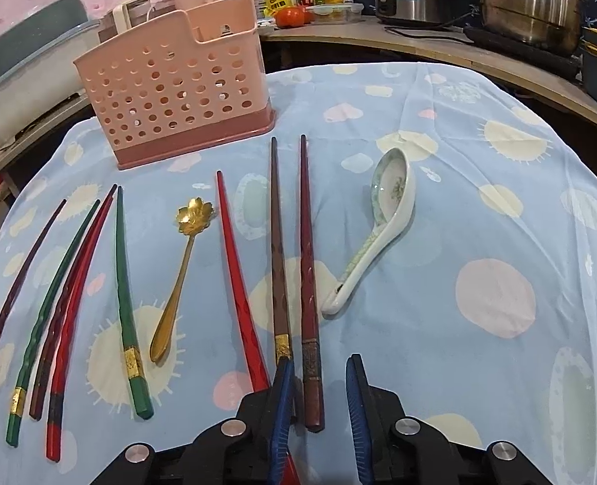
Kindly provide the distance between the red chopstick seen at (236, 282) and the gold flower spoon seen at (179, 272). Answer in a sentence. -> A straight line from the red chopstick seen at (236, 282) to the gold flower spoon seen at (179, 272) would be 4.3 cm long.
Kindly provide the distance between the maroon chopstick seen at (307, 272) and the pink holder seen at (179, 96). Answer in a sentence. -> A straight line from the maroon chopstick seen at (307, 272) to the pink holder seen at (179, 96) would be 22.3 cm long.
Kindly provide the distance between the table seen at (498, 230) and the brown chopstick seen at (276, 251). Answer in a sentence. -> A straight line from the table seen at (498, 230) to the brown chopstick seen at (276, 251) would be 13.5 cm long.
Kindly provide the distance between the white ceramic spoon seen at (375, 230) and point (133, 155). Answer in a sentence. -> A straight line from the white ceramic spoon seen at (375, 230) to point (133, 155) would be 27.7 cm long.
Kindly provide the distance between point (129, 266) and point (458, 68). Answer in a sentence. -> A straight line from point (129, 266) to point (458, 68) would be 48.0 cm long.
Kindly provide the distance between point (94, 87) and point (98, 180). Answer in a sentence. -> A straight line from point (94, 87) to point (98, 180) would be 11.0 cm long.
